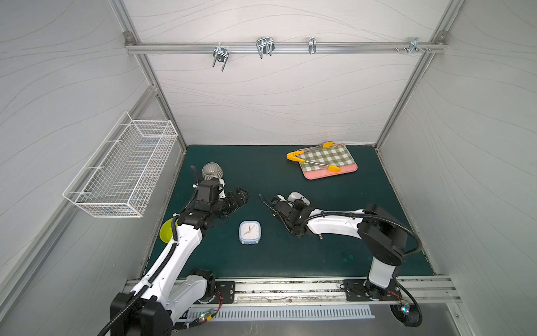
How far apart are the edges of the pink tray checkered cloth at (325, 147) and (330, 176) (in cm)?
19.9
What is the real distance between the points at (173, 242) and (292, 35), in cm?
83.1
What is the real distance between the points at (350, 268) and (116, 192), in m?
0.888
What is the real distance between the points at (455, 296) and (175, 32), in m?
1.455
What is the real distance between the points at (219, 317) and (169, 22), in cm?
108.4
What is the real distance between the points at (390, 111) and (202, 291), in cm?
118.0
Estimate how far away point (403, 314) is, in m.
0.736
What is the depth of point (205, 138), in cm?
121.2
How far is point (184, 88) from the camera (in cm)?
98.8
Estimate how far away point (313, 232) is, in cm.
63.4
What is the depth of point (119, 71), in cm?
76.1
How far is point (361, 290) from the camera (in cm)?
75.3
